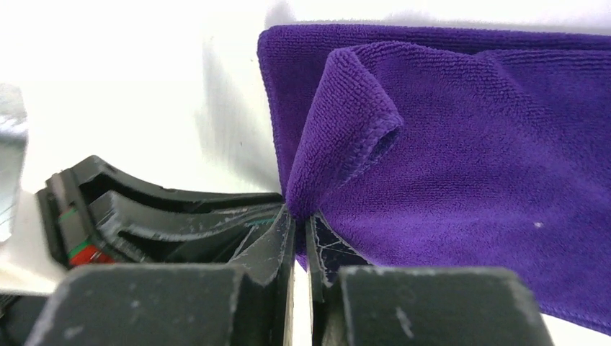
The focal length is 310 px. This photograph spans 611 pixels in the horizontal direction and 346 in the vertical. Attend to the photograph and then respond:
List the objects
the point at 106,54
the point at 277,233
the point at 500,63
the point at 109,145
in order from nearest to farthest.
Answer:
the point at 277,233
the point at 500,63
the point at 106,54
the point at 109,145

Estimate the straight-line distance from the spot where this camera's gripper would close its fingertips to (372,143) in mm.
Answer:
50

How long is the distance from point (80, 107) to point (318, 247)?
249mm

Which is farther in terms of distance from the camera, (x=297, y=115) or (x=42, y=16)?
(x=42, y=16)

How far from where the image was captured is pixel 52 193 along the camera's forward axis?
0.450 feet

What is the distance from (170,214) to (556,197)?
19.2 cm

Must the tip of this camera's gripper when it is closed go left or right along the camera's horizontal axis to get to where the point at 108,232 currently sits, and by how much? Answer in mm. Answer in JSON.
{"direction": "left", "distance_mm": 71}

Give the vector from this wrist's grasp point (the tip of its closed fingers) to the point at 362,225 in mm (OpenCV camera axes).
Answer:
(37, 15, 41)

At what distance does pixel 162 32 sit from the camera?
0.185 meters

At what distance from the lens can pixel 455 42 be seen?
0.137 metres

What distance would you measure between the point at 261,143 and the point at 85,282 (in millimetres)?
173

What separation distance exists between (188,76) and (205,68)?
1.5 centimetres

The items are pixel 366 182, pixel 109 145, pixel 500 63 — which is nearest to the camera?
pixel 500 63

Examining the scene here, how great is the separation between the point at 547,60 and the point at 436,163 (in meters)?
0.062

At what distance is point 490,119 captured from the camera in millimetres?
145

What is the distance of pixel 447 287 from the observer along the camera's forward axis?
0.107 ft

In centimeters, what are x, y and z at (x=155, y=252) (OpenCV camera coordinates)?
(-6.6, 3.5, 13.9)

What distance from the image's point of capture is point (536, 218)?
163 millimetres

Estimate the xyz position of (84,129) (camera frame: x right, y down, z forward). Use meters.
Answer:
(-0.183, -0.037, 0.258)

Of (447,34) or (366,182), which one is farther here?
(366,182)

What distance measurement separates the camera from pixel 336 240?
0.098 meters

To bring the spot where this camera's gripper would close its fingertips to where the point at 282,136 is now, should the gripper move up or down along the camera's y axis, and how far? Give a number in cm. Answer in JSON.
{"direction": "up", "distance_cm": 3.9}

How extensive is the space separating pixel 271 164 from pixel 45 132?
0.227m

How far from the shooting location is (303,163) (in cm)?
12.8

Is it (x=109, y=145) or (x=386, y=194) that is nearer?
(x=386, y=194)

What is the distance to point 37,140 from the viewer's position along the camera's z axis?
0.952 feet

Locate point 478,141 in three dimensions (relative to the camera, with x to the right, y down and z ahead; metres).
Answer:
(0.086, -0.016, 0.152)
